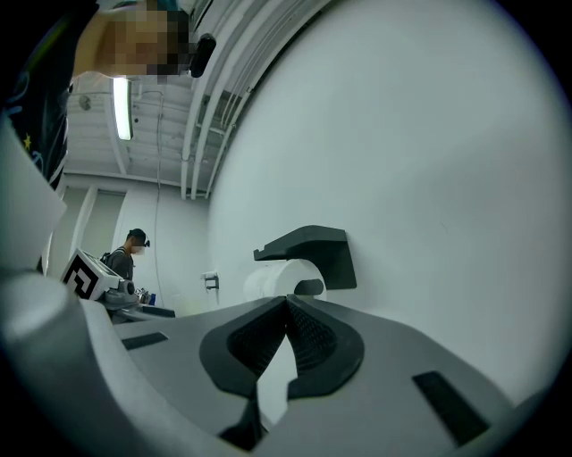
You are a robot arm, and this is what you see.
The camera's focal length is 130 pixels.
the surface at (355, 119) depth value (m) ... 0.208
closest between the surface at (284, 137) and the surface at (191, 150) ... surface at (284, 137)
the surface at (171, 270) distance to camera (m) ... 1.560
